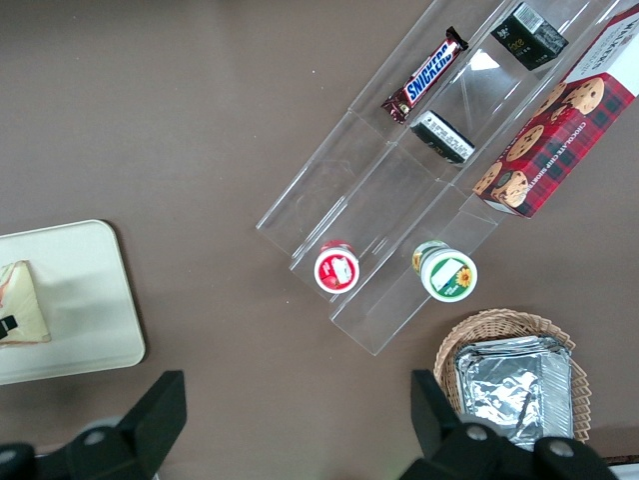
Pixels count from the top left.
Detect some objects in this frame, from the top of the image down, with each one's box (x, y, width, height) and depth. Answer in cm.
- clear plastic tray: [258, 0, 374, 354], 61.0 cm
- chocolate bar: [381, 27, 87, 97], 47.9 cm
- chocolate bar: [411, 111, 64, 53], 43.8 cm
- white jar red label: [315, 241, 44, 53], 43.2 cm
- white jar green label: [412, 241, 65, 61], 39.6 cm
- wicker basket: [433, 309, 158, 133], 62.5 cm

